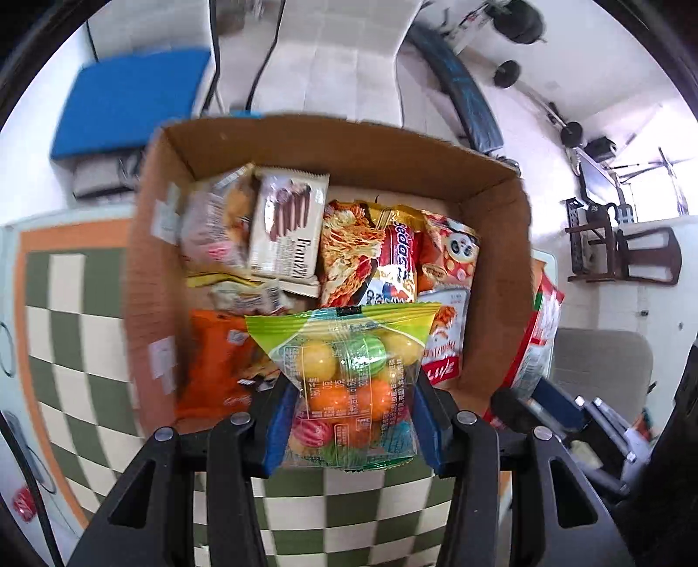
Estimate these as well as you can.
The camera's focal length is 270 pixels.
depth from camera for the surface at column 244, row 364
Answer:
219 millimeters.
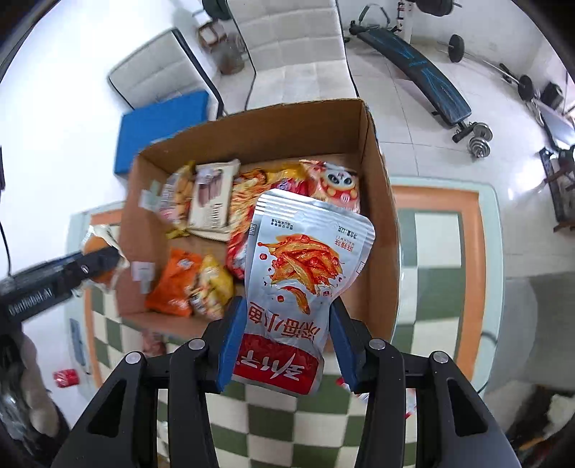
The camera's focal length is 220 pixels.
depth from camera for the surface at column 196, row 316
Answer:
330 millimeters.
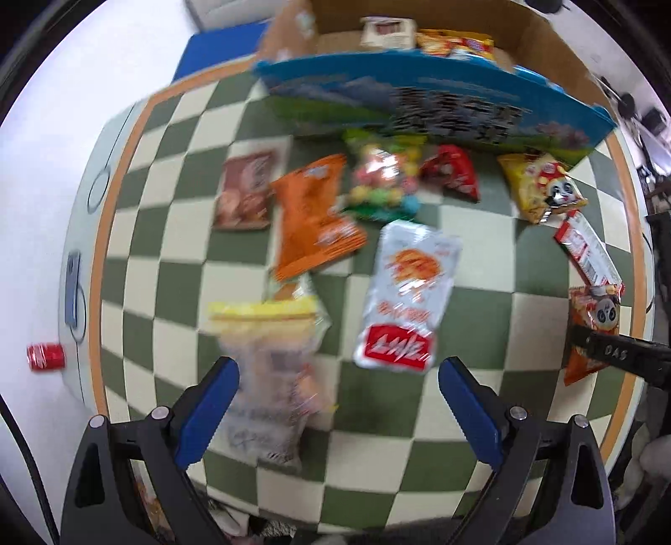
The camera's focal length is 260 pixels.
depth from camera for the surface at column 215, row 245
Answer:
242 millimeters.
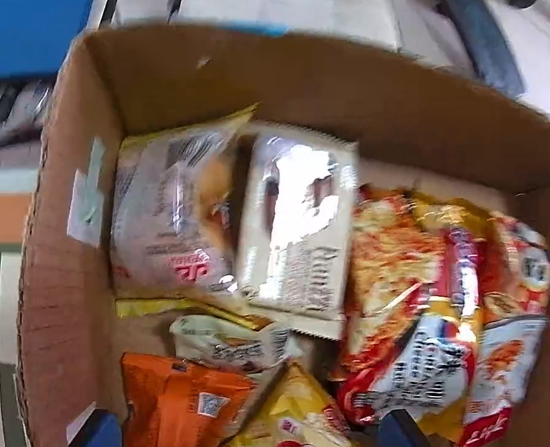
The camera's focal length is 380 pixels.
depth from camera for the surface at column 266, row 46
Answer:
162 millimeters.
